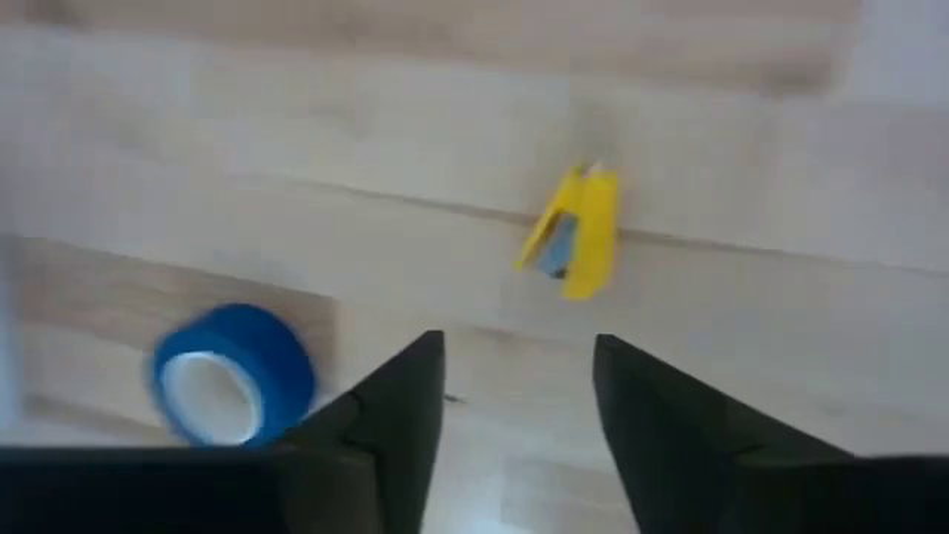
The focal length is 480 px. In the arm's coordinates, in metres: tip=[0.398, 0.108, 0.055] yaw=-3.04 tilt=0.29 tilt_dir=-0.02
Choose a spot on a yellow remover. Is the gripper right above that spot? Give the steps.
Yellow remover: pixel (574, 233)
Where the gripper would land: (556, 273)
Error right in the image ≈ 0.006 m
Error up in the image ≈ 0.015 m
Image right, in the arm's axes = (cos(yaw), sin(yaw)) = (cos(-3.04), sin(-3.04)) = (-0.995, -0.101)
Image up, in the arm's axes = (-sin(yaw), cos(yaw)) = (0.101, -0.995)
Move = error right · image right + error up · image up = 0.006 · (-0.995, -0.101) + 0.015 · (0.101, -0.995) = (-0.004, -0.016) m
Goal = tip + move = (0.398, 0.108) + (-0.004, -0.016) = (0.394, 0.092) m
Distance to move = √((-0.004)² + (-0.016)²) = 0.016 m
Lined up (within 0.02 m)? 0.016 < 0.02, so yes
